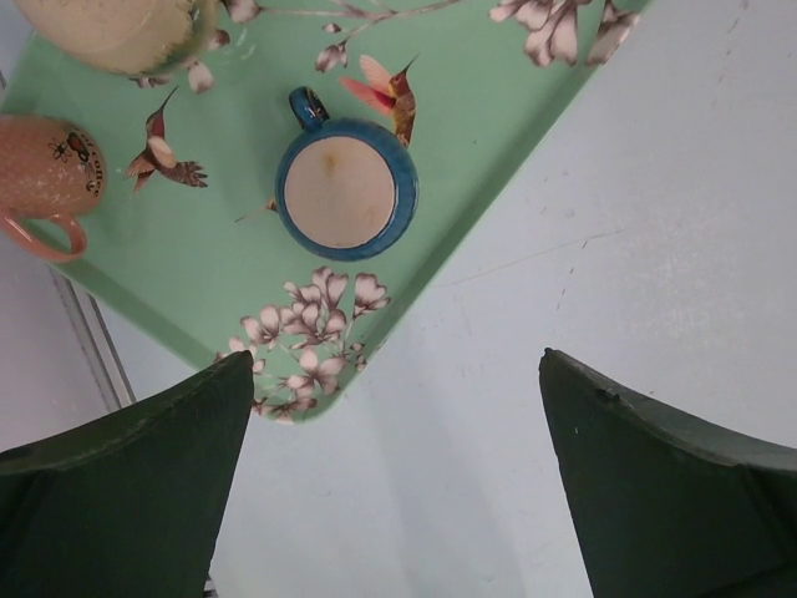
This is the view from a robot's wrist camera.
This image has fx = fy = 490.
If the photo is flipped horizontally, on which side of the salmon mug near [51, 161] would the hummingbird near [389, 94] appear: left or right?
left
If you trim the photo inward from its right edge, which gets cut off first, the salmon mug or the hummingbird?
the hummingbird
If the robot turns its camera a little to the left, does the green floral tray near [217, 283] move toward the middle of the view?
yes
